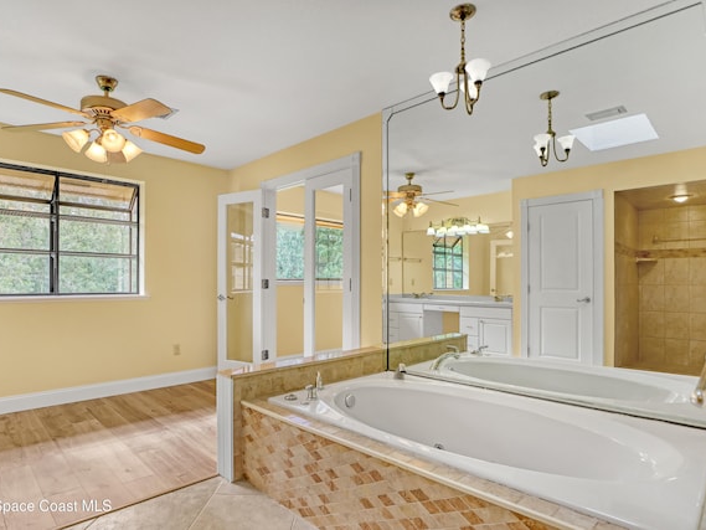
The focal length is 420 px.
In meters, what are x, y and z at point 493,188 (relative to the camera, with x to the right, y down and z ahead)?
(0.80, -0.44, 2.47)

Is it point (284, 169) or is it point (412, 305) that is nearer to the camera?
point (412, 305)

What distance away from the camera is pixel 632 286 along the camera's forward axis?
1.96m

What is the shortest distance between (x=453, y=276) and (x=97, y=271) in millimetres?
3249

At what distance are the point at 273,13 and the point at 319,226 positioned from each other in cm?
186

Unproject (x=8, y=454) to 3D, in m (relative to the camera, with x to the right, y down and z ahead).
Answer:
(-2.07, 1.14, 2.49)

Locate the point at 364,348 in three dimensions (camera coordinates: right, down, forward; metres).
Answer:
(0.07, 0.57, 2.91)

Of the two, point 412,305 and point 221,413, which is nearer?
point 221,413

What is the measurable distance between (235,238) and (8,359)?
212cm

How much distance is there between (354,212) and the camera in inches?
128

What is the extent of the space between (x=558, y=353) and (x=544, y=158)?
1003mm

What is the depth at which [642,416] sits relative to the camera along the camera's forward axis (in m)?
1.84

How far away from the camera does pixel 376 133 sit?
308 centimetres

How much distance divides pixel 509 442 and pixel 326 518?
0.91 m

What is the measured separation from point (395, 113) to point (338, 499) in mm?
2364

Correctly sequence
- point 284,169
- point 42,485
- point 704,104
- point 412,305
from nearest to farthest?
1. point 704,104
2. point 42,485
3. point 412,305
4. point 284,169

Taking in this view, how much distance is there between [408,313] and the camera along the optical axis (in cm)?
290

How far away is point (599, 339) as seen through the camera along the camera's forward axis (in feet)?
6.71

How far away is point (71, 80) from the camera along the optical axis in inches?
100

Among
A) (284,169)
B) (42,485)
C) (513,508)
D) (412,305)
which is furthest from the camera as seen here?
(284,169)

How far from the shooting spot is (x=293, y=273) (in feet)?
17.2

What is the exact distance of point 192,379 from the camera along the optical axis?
439 centimetres
